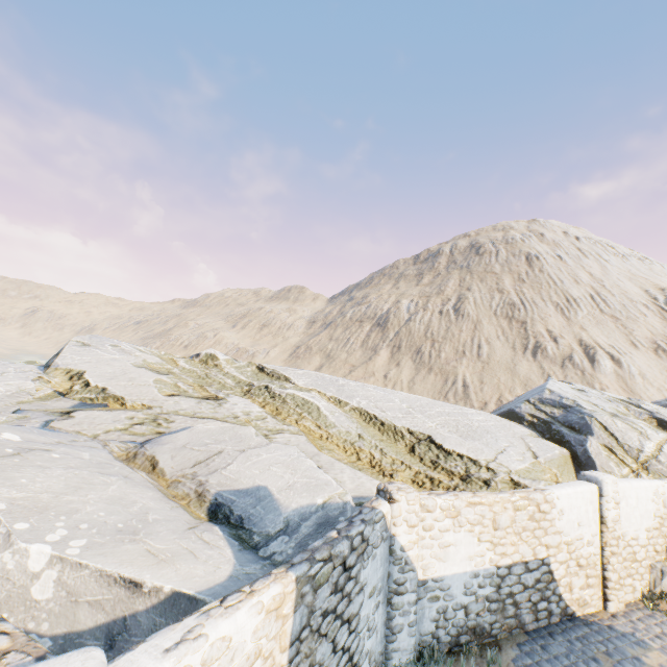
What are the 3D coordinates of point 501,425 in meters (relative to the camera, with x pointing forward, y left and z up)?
(14.38, -7.25, -3.98)

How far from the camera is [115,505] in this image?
5055 mm

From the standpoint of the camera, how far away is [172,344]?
75.0m

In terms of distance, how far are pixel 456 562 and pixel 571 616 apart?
154 inches

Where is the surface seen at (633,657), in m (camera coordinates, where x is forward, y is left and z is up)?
(7.03, -6.31, -6.82)

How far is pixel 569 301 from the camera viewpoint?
5300 centimetres

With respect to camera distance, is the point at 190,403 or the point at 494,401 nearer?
the point at 190,403

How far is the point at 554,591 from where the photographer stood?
26.4ft

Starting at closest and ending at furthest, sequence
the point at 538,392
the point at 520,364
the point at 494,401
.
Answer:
1. the point at 538,392
2. the point at 494,401
3. the point at 520,364

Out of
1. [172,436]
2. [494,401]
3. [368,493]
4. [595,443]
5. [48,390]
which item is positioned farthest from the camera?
[494,401]

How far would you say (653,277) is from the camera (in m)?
62.1

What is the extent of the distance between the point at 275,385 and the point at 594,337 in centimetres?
4940

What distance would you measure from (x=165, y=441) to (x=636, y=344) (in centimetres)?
5663

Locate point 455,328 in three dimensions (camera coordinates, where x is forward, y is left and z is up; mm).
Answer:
(53875, -19782, 758)

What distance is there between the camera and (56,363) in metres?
12.1

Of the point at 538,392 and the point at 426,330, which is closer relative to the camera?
the point at 538,392

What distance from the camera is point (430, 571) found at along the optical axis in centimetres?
689

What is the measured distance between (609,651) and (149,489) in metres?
10.1

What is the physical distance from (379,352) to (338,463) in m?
46.1

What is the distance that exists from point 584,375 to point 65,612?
48.1 metres

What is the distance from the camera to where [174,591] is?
4.16 meters

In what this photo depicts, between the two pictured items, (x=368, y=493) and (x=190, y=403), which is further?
(x=190, y=403)

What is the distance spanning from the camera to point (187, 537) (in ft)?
16.7
